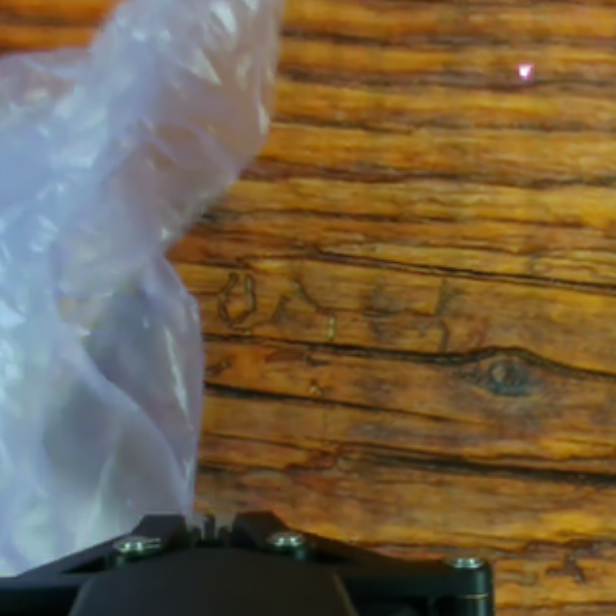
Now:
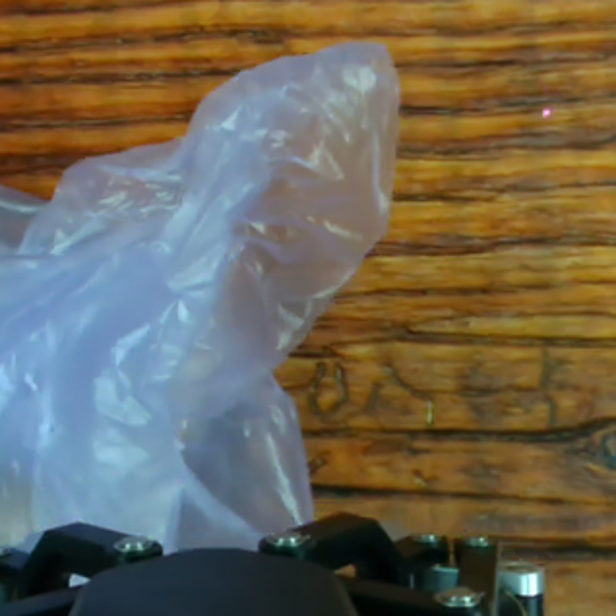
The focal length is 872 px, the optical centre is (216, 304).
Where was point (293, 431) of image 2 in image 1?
[193, 329]
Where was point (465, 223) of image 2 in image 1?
[381, 153]
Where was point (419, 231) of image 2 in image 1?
[337, 157]
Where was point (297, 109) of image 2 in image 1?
[183, 16]
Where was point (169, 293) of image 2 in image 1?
[51, 175]
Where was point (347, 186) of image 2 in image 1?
[226, 94]
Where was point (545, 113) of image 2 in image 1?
[469, 53]
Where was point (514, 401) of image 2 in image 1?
[410, 325]
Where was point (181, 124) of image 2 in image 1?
hidden
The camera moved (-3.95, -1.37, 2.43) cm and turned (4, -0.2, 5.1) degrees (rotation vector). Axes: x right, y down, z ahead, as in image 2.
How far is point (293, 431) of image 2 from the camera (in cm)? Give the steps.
Same point in image 1: (193, 329)
Lens distortion: small
Corrected for the turn = (193, 329) rotated by (-4, 0.2, -5.1) degrees = (201, 392)
Disparity in x = 201 - 293 = -92 px
Pixels from centre = 201 - 216 = -15 px
Depth = (focal length × move right - pixels from centre × move ahead) / disparity = (872 × (-3.95) - (-15) × 2.43) / (-92) = (-3444.4 - (-36.45)) / (-92) = -3407.95 / (-92) = 37.0 cm
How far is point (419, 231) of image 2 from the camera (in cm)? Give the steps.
Same point in image 1: (337, 157)
Lens distortion: small
Corrected for the turn = (337, 157) rotated by (-4, 0.2, -5.1) degrees = (328, 209)
Disparity in x = 328 - 419 = -91 px
Pixels from centre = 328 - 216 = 112 px
Depth = (focal length × move right - pixels from centre × move ahead) / disparity = (872 × (-3.95) - 112 × 2.43) / (-91) = (-3444.4 - 272.16) / (-91) = -3716.56 / (-91) = 40.8 cm
